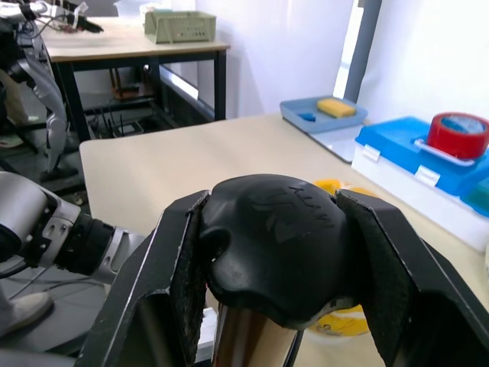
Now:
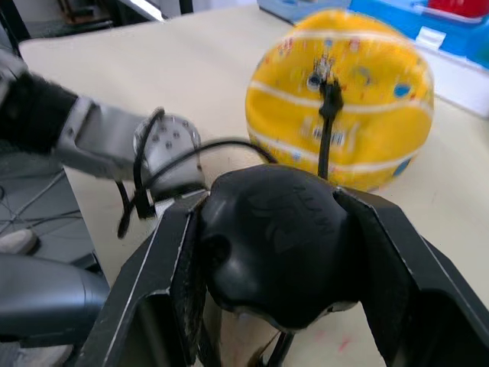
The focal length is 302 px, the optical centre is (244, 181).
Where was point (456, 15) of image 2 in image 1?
[450, 156]
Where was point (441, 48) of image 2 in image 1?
[437, 186]
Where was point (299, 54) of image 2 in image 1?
hidden
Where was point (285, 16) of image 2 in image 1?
[304, 129]
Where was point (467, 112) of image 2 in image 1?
[465, 244]
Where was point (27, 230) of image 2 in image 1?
[44, 293]
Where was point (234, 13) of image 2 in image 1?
[259, 121]
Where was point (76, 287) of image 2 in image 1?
out of view
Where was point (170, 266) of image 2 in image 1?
on the gripper
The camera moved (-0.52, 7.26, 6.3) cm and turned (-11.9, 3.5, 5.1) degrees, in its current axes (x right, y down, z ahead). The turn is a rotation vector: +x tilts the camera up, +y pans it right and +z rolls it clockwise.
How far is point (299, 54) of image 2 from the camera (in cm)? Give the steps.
In image 1: hidden, so can't triangulate
Estimated depth ≈ 26.9 cm
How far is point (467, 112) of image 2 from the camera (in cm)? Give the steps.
In image 1: (465, 244)
Lens distortion: too large to triangulate
Estimated depth ≈ 44.2 cm
